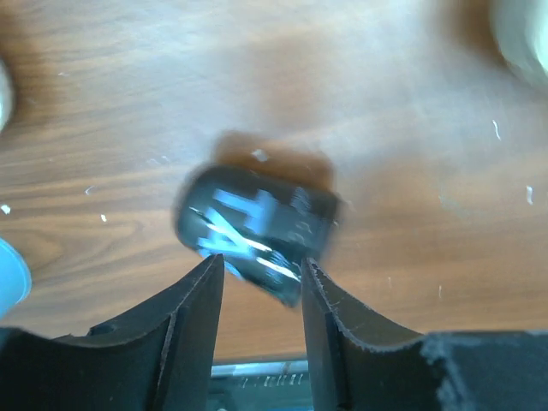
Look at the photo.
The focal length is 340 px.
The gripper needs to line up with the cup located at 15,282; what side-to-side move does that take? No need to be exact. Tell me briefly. Probably 24 cm left.
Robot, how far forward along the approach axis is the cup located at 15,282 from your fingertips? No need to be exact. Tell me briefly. Approx. 8 cm.
